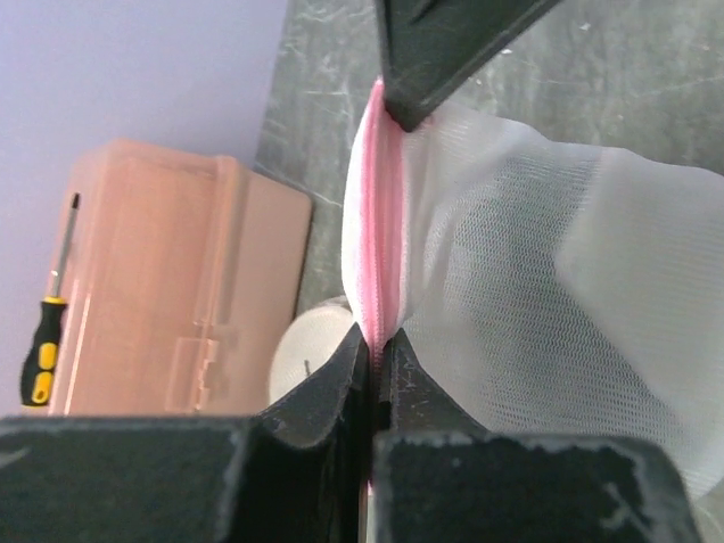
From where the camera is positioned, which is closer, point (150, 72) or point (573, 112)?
point (573, 112)

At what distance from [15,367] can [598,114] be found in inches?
25.04

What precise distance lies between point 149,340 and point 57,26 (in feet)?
1.222

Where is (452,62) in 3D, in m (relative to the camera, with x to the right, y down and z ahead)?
(0.027, -0.063, 0.145)

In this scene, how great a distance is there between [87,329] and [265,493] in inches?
18.12

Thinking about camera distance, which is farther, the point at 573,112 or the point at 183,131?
the point at 183,131

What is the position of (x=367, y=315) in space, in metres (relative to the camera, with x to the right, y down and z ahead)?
(0.002, 0.011, 0.127)

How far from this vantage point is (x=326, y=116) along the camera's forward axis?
0.584 meters

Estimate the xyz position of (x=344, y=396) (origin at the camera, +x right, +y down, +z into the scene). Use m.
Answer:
(-0.003, 0.023, 0.089)

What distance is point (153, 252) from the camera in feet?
1.526

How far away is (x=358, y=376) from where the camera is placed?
0.101 meters

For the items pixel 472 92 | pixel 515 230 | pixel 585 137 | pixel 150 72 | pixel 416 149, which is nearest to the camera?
pixel 416 149

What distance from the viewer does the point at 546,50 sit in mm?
352

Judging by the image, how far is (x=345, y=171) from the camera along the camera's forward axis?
1.750 feet

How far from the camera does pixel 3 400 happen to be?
1.875ft

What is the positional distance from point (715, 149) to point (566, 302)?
0.471 feet

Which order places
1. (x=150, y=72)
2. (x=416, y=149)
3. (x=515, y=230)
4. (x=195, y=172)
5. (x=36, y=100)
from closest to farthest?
1. (x=416, y=149)
2. (x=515, y=230)
3. (x=195, y=172)
4. (x=36, y=100)
5. (x=150, y=72)

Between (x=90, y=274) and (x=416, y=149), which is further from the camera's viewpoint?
(x=90, y=274)

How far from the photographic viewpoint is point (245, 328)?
510 millimetres

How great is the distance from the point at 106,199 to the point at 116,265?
2.31 inches

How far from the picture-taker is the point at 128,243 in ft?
1.488

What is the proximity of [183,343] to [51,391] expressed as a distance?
0.122 meters

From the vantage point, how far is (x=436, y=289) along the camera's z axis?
19.2cm
